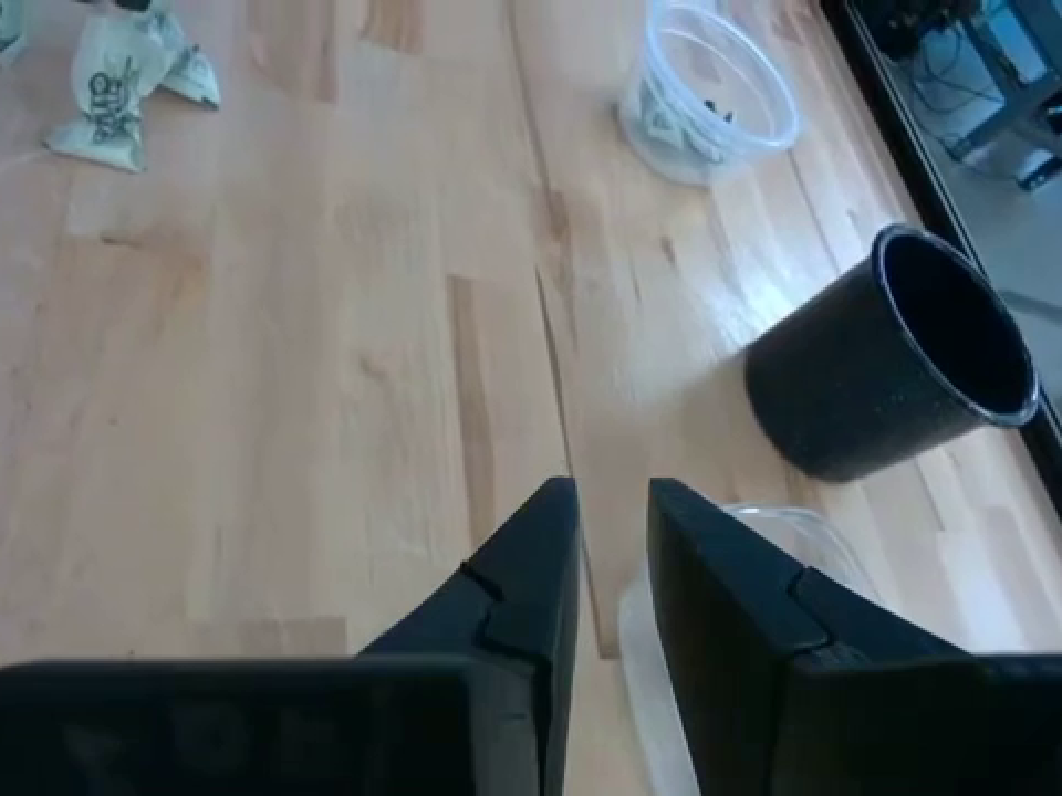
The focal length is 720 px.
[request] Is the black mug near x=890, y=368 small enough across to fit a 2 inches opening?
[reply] No.
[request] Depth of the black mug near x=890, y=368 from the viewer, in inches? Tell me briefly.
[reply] Depth: 11.5 inches.
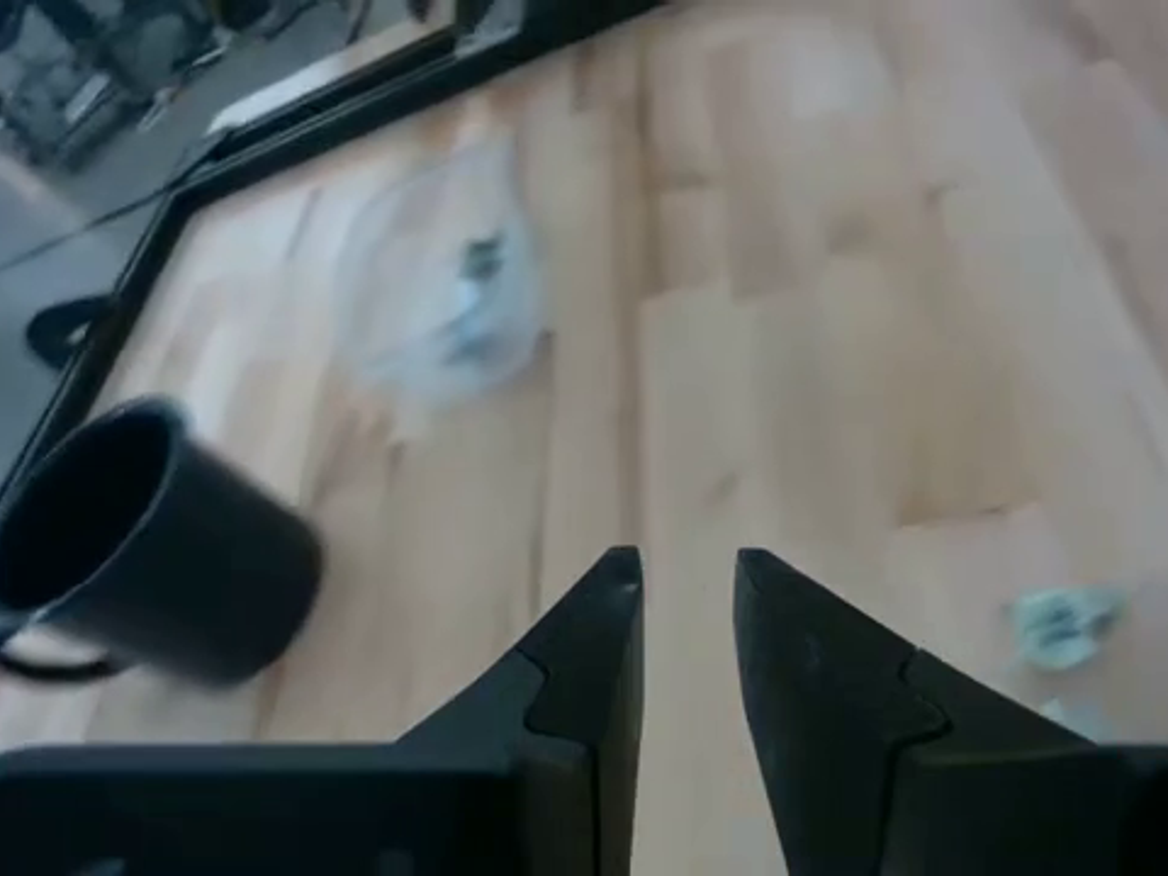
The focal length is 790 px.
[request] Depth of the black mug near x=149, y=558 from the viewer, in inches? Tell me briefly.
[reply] Depth: 11.0 inches.
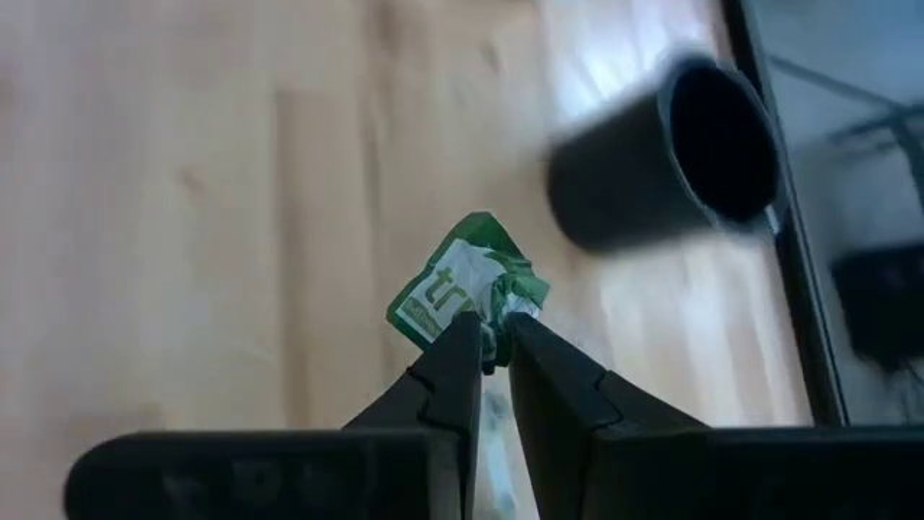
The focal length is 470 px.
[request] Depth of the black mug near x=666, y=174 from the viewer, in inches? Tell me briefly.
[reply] Depth: 8.3 inches.
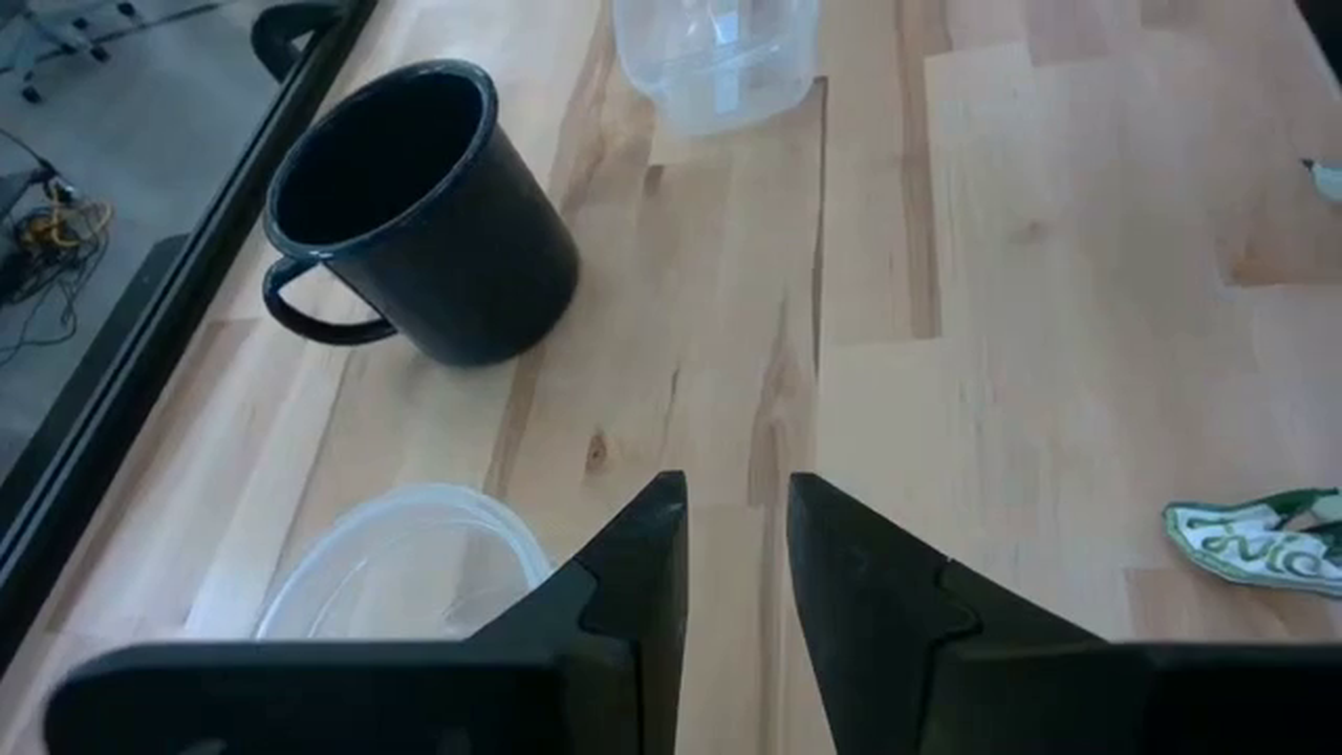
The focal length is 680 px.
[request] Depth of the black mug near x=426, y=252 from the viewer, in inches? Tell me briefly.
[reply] Depth: 9.6 inches.
